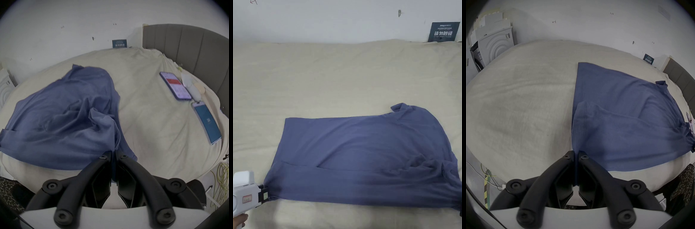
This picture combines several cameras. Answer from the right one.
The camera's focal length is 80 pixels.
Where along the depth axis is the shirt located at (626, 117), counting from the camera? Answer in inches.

7.4in

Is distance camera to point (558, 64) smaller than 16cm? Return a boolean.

false

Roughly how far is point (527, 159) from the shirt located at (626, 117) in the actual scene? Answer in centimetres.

23.1cm

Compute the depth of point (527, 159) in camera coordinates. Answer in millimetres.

116mm

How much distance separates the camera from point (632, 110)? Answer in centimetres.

20.7cm

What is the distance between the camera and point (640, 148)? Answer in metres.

0.156m

